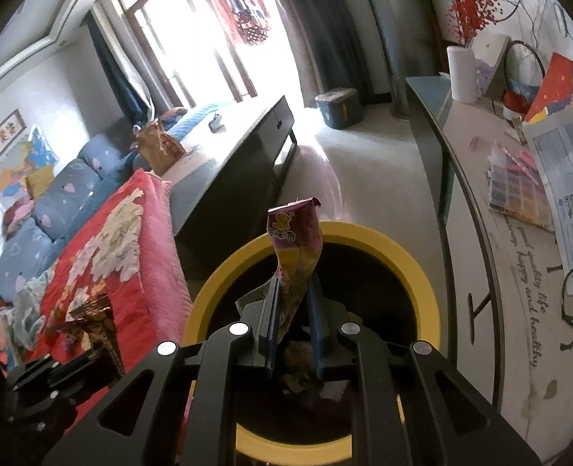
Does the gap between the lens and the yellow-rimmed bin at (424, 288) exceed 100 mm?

yep

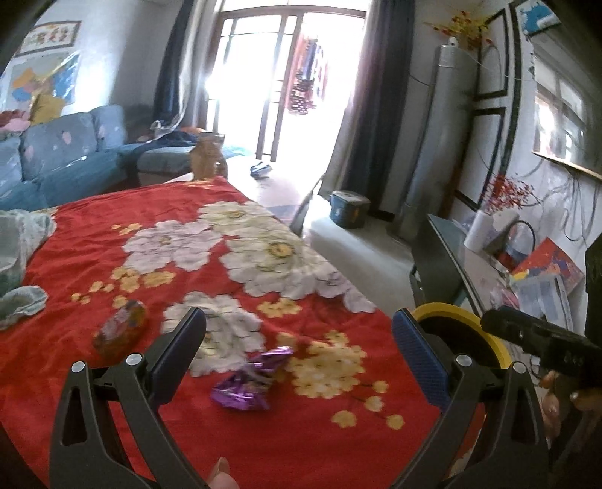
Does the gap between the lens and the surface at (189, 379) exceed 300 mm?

nope

